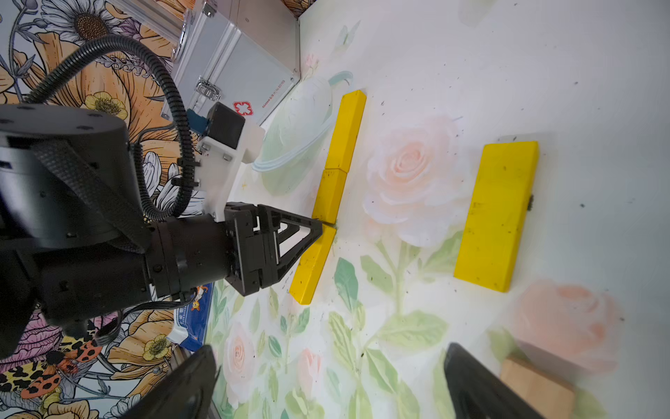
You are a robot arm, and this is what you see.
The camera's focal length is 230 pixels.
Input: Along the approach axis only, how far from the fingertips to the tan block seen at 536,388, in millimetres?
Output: approx. 13 mm
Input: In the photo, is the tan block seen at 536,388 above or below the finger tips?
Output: below
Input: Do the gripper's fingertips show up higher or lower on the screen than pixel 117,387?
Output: higher
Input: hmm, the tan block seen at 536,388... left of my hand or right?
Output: right
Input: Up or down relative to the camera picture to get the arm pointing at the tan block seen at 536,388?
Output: down
